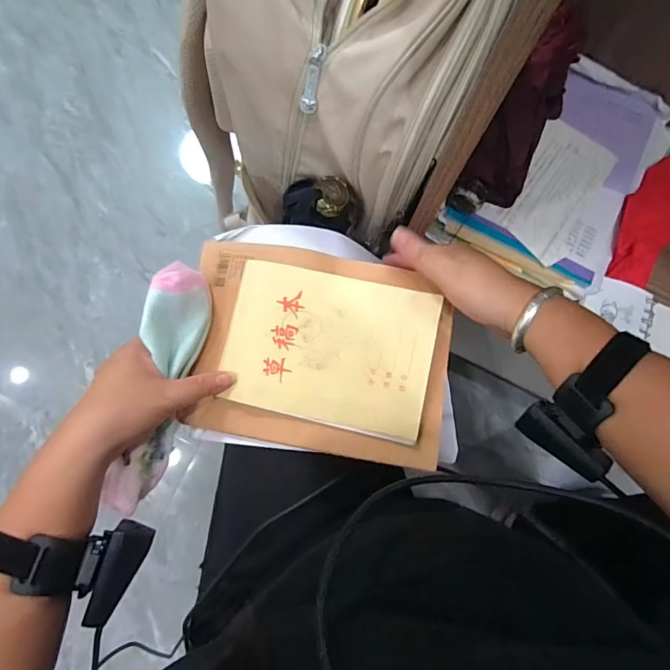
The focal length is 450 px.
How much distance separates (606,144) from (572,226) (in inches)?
4.75

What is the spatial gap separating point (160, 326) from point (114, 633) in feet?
2.417

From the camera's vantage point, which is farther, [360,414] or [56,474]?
[360,414]

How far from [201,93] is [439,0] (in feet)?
0.774

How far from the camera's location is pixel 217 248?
43.8cm

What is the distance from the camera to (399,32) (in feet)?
1.083

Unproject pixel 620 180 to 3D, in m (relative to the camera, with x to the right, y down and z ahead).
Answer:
(0.343, -0.185, 0.547)

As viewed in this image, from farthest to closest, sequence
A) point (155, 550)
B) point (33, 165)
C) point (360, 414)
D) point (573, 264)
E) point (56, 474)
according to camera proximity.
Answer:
point (33, 165) > point (155, 550) > point (573, 264) > point (360, 414) > point (56, 474)

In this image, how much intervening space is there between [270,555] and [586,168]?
0.556 m

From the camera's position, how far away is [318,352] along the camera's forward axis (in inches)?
15.70

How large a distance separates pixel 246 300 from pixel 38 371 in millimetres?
731

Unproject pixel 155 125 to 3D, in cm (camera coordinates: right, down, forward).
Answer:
(-41.8, -48.4, 104.5)

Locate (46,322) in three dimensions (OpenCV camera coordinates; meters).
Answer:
(-0.602, -0.026, 0.920)

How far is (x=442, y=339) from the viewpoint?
0.415 meters

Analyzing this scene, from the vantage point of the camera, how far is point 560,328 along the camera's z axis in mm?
325

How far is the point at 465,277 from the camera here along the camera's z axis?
353mm

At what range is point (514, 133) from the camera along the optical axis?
47.5cm

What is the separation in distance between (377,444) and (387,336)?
95mm

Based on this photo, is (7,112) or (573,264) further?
(7,112)

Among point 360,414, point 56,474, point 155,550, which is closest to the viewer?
point 56,474

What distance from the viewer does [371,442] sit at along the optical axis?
38.8 cm

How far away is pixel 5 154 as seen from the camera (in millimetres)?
992

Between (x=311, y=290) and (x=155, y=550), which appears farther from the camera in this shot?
(x=155, y=550)
